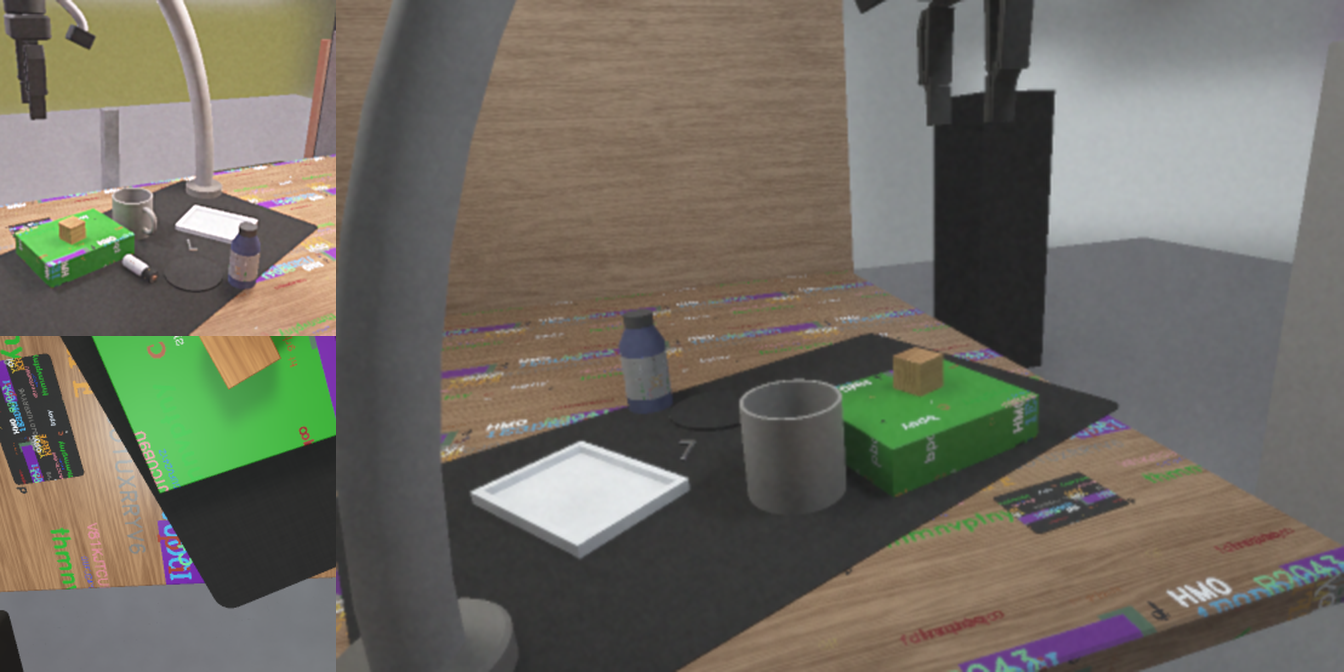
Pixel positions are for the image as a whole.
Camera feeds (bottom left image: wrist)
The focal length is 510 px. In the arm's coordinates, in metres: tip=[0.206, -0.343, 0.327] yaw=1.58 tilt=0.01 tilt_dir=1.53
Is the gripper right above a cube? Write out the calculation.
Cube: pixel (239, 349)
Spot straight below the gripper: (251, 426)
Offset right in the image ≈ -0.006 m
Offset up in the image ≈ 0.046 m
Image right, in the arm's axes = (cos(yaw), sin(yaw)) = (cos(1.58), sin(1.58)) = (-0.009, 1.000)
Image up, in the arm's axes = (-sin(yaw), cos(yaw)) = (-1.000, -0.009)
Move = offset right × image right + offset up × image up = -0.006 × (-0.009, 1.000) + 0.046 × (-1.000, -0.009) = (-0.046, -0.006) m
New position = tip + move = (0.206, -0.343) + (-0.046, -0.006) = (0.160, -0.349) m
Distance to move = √((-0.046)² + (-0.006)²) = 0.046 m
Lined up (within 0.02 m)? 0.046 ≥ 0.02, so no
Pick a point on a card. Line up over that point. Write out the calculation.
Card: pixel (30, 418)
Spot straight below the gripper: (251, 426)
Offset right in the image ≈ -0.156 m
Offset up in the image ≈ -0.003 m
Image right, in the arm's axes = (cos(yaw), sin(yaw)) = (cos(1.58), sin(1.58)) = (-0.009, 1.000)
Image up, in the arm's axes = (-sin(yaw), cos(yaw)) = (-1.000, -0.009)
Move = offset right × image right + offset up × image up = -0.156 × (-0.009, 1.000) + (-0.003) × (-1.000, -0.009) = (0.004, -0.156) m
New position = tip + move = (0.206, -0.343) + (0.004, -0.156) = (0.210, -0.499) m
Distance to move = √(0.004² + (-0.156)²) = 0.156 m
Lined up to begin with (within 0.02 m)? 0.156 ≥ 0.02, so no
